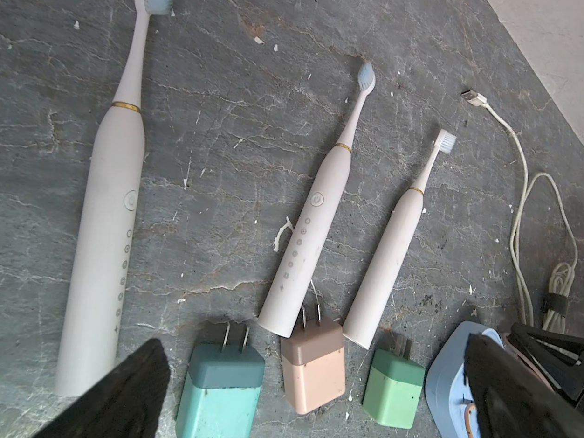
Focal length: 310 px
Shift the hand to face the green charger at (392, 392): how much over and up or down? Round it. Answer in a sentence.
Move 6 cm right and 16 cm down to align with the green charger at (392, 392).
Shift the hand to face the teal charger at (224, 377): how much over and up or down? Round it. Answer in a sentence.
Move 6 cm left and 9 cm down to align with the teal charger at (224, 377).
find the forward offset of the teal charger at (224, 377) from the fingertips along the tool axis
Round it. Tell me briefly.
About 5 cm along the axis.
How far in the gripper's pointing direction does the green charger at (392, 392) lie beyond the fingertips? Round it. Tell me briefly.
About 9 cm.
